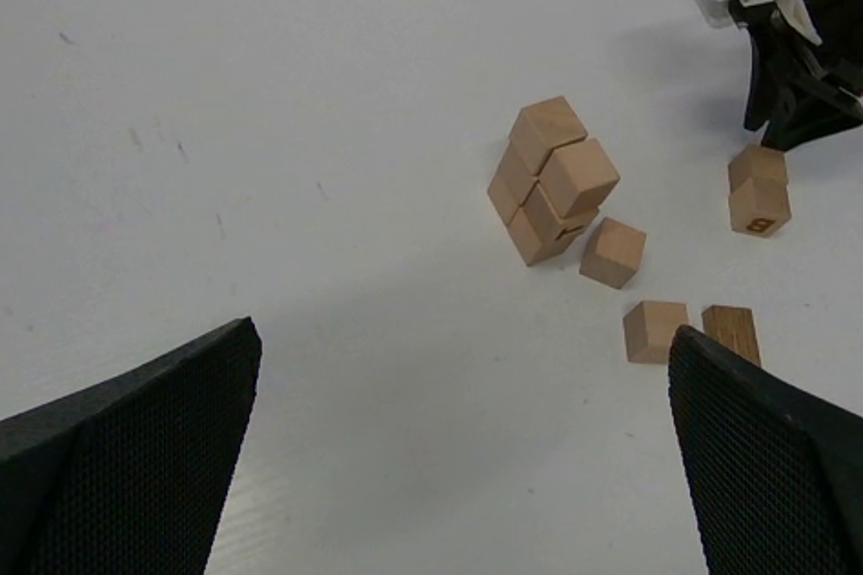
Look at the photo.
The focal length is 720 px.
In an unaltered print of this photo, which half, right or left, should you tell a friend to check for the wood block at (x=612, y=255)?
Right

Of two statements, 'the cube at (x=581, y=173) is left of the centre' and 'the cube at (x=581, y=173) is right of the centre', which is false, the first or the second?
The first

If the image were mirrored left to right before planning, on which side, left or right, would the wood block at (x=612, y=255) appear?
Left

If the cube at (x=581, y=173) swapped spots with whatever lies at the centre of the frame, would the cube at (x=581, y=173) head right or left?
Left

